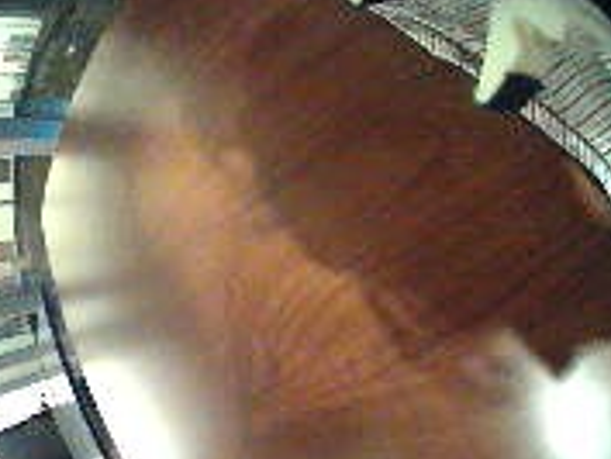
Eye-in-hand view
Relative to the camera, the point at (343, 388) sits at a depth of 104 millimeters.
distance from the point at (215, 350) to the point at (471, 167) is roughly 161 millimeters
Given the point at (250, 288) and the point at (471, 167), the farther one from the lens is the point at (250, 288).
